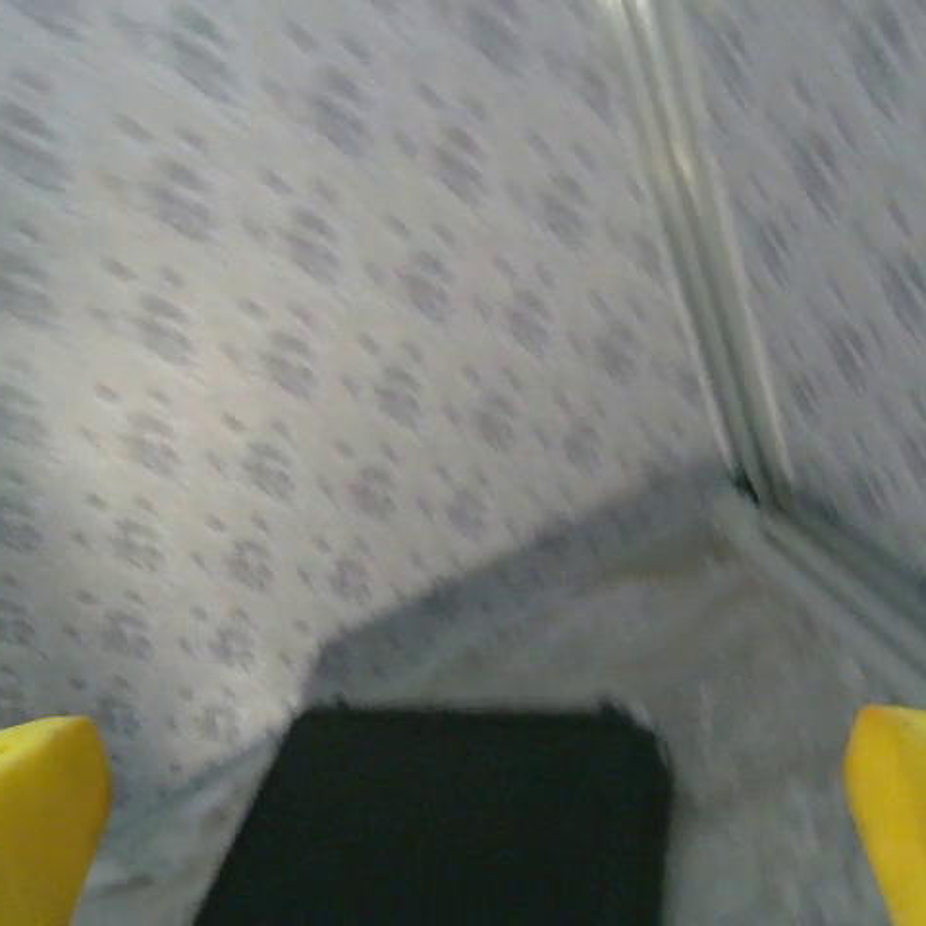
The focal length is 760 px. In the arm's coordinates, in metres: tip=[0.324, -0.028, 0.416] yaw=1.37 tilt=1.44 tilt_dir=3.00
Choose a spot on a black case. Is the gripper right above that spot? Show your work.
Black case: pixel (448, 820)
Spot straight below the gripper: below the picture
Error right in the picture ≈ -0.163 m
Error up in the picture ≈ 0.210 m
Picture right, in the arm's axes = (cos(yaw), sin(yaw)) = (cos(1.37), sin(1.37)) = (0.199, 0.980)
Picture up, in the arm's axes = (-sin(yaw), cos(yaw)) = (-0.980, 0.199)
Move = error right × picture right + error up × picture up = -0.163 × (0.199, 0.980) + 0.210 × (-0.980, 0.199) = (-0.238, -0.118) m
Goal = tip + move = (0.324, -0.028) + (-0.238, -0.118) = (0.086, -0.146) m
Distance to move = √((-0.238)² + (-0.118)²) = 0.266 m
Lined up (within 0.02 m)? 0.266 ≥ 0.02, so no
